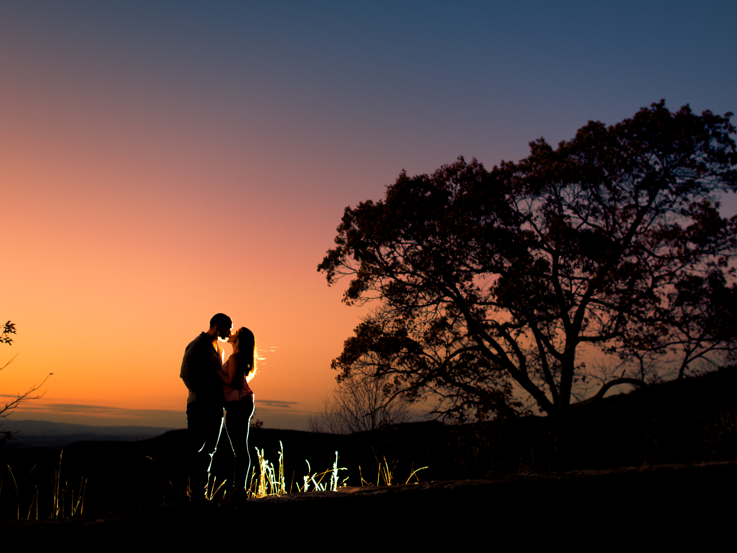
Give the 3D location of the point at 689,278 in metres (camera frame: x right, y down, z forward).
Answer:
(7.09, 0.04, 11.41)

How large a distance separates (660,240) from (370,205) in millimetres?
6592

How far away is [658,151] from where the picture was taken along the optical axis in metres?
11.7

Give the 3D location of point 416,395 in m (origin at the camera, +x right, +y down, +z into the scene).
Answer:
(1.11, 2.74, 12.17)

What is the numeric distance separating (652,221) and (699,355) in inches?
123

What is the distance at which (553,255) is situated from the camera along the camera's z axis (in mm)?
11669

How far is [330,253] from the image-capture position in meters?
12.8

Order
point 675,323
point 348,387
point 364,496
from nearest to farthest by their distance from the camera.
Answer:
point 364,496, point 675,323, point 348,387

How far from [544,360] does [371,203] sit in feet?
17.8

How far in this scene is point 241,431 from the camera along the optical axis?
14.6ft

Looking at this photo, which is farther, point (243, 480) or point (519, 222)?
point (519, 222)

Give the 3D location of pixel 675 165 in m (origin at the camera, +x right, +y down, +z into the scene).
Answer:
(7.00, -2.52, 11.78)

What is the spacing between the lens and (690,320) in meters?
11.2

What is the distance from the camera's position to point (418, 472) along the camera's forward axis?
13727 mm

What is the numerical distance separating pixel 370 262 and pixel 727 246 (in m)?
7.97

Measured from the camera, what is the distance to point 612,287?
11.2 metres

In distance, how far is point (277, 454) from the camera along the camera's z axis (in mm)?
16786

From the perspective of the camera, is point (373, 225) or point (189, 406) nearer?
point (189, 406)

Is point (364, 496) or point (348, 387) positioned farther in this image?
point (348, 387)

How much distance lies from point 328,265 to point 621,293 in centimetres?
666

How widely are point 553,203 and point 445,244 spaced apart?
2.71 metres

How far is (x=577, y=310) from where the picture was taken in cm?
1175

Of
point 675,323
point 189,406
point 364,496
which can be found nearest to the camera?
point 364,496
